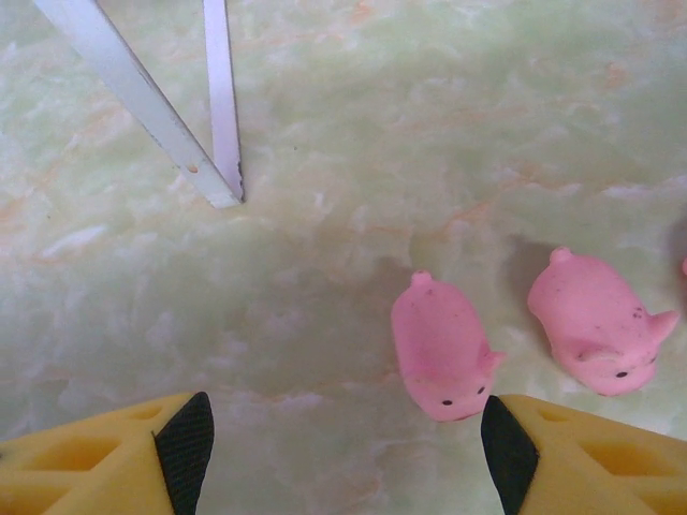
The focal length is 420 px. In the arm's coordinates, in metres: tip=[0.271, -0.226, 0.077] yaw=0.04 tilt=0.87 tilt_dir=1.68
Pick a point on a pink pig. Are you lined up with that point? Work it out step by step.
Pink pig: at (447, 359)
Spot straight below the gripper: (361, 399)
Error right in the image ≈ 0.028 m
Error up in the image ≈ 0.012 m
Image right, in the arm's axes = (cos(yaw), sin(yaw)) = (cos(0.04), sin(0.04)) = (0.999, 0.040)
Image up, in the arm's axes = (-sin(yaw), cos(yaw)) = (-0.040, 0.999)
Move = error right × image right + error up × image up = 0.028 × (0.999, 0.040) + 0.012 × (-0.040, 0.999) = (0.027, 0.013) m
Target = tip + move = (0.271, -0.226) + (0.027, 0.013) = (0.298, -0.213) m
Length of the move = √(0.027² + 0.013²) = 0.030 m
Lined up (within 0.02 m)? 0.030 ≥ 0.02, so no
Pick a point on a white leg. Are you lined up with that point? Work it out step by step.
White leg: at (82, 20)
Spot straight below the gripper: (361, 399)
Error right in the image ≈ -0.058 m
Error up in the image ≈ 0.076 m
Image right, in the arm's axes = (cos(yaw), sin(yaw)) = (cos(0.04), sin(0.04)) = (0.999, 0.040)
Image up, in the arm's axes = (-sin(yaw), cos(yaw)) = (-0.040, 0.999)
Move = error right × image right + error up × image up = -0.058 × (0.999, 0.040) + 0.076 × (-0.040, 0.999) = (-0.061, 0.074) m
Target = tip + move = (0.271, -0.226) + (-0.061, 0.074) = (0.210, -0.152) m
Length of the move = √((-0.061)² + 0.074²) = 0.096 m
Lined up (within 0.02 m)? 0.096 ≥ 0.02, so no
